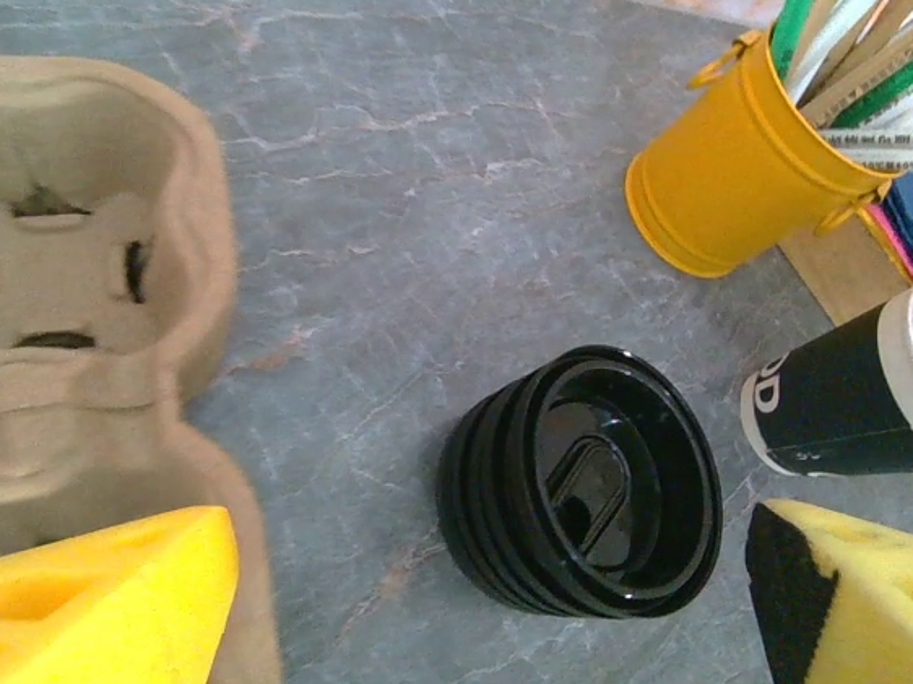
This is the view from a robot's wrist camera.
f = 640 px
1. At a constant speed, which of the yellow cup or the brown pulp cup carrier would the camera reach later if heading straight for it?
the yellow cup
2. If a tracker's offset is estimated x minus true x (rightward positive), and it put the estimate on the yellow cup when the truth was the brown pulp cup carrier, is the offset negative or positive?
positive
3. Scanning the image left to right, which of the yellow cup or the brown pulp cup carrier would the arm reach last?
the yellow cup
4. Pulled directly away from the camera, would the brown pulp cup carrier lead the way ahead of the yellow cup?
no
